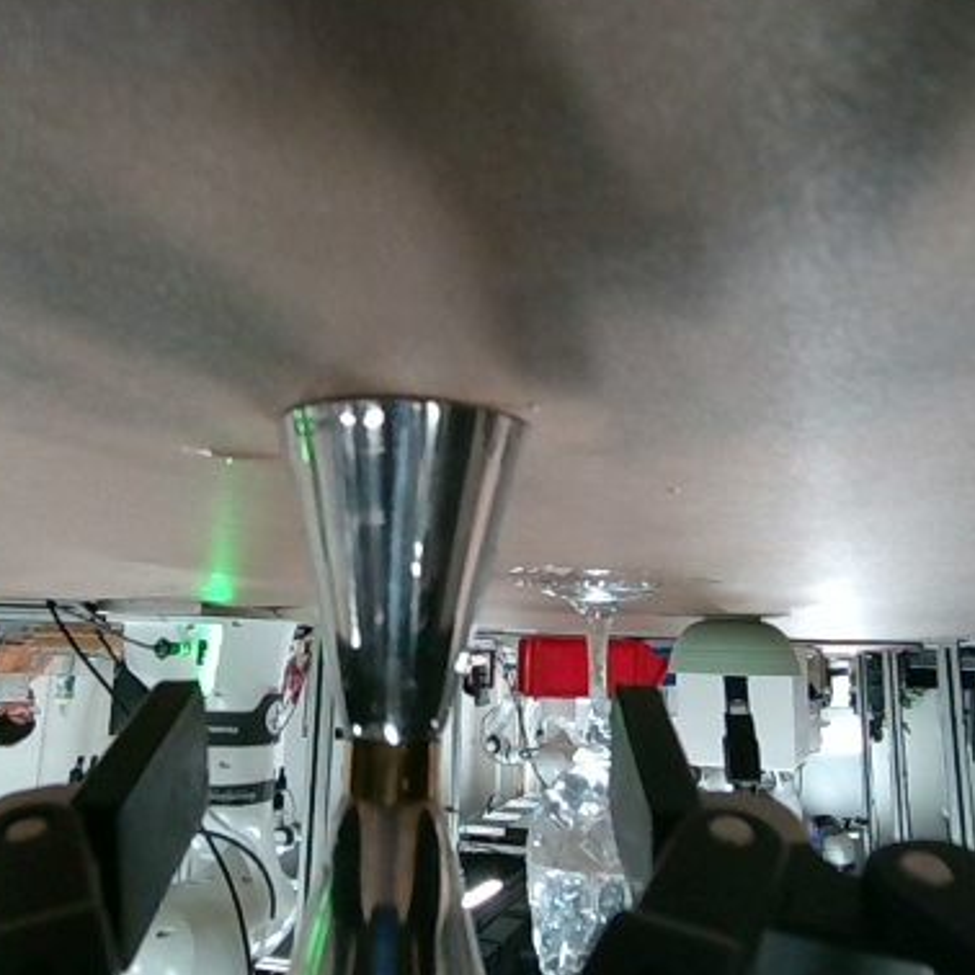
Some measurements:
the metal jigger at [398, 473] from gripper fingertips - 0.052 m
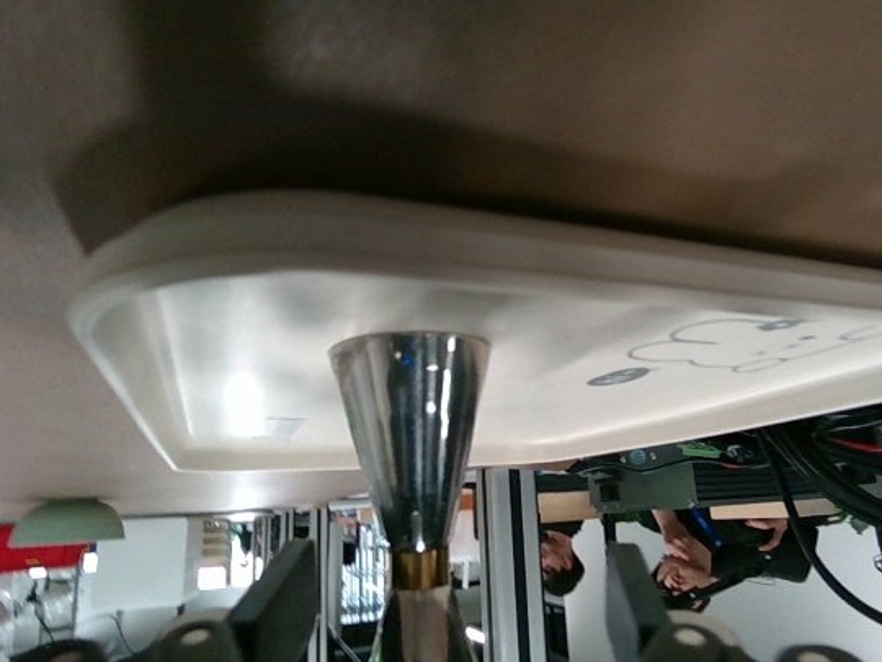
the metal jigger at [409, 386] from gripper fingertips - 0.060 m
